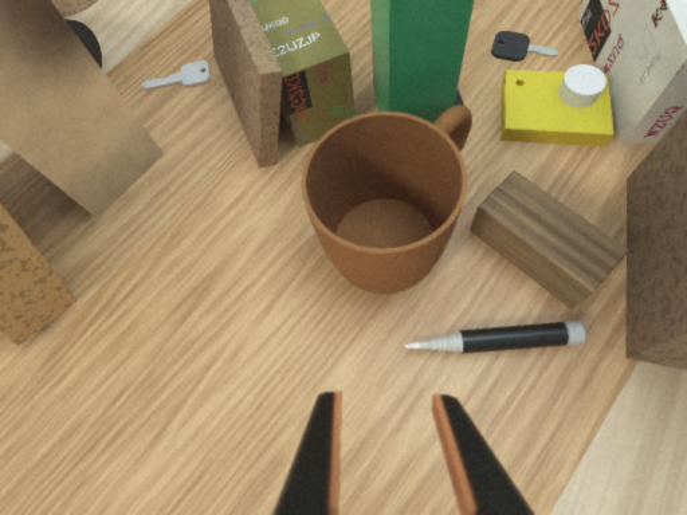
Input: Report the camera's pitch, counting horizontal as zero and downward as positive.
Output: 67 deg
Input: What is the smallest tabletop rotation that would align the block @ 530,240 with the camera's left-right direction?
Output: 45 deg
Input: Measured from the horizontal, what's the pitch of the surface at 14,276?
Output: 90 deg
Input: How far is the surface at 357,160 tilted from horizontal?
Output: 87 deg
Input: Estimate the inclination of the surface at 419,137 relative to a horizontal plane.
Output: 89 deg
